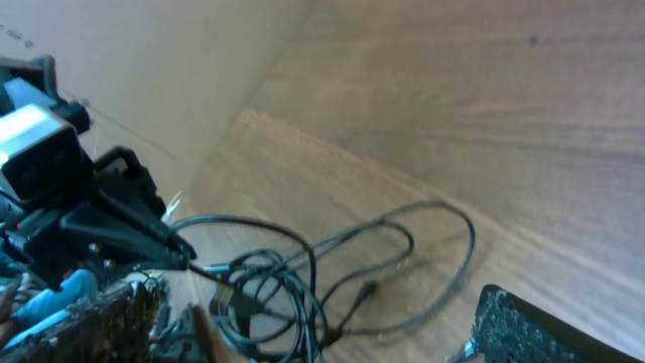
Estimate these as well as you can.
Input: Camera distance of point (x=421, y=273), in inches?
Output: I'd estimate 12.9 inches.
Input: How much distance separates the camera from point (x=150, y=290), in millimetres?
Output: I'd say 90 millimetres.
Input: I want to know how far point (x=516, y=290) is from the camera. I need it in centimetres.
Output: Point (x=516, y=290) sits about 26.6 centimetres away.
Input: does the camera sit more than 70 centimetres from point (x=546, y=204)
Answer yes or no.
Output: no
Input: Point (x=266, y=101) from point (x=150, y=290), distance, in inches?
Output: Best guess: 30.8 inches.
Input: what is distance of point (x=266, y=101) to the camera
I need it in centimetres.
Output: That's 83.1 centimetres.
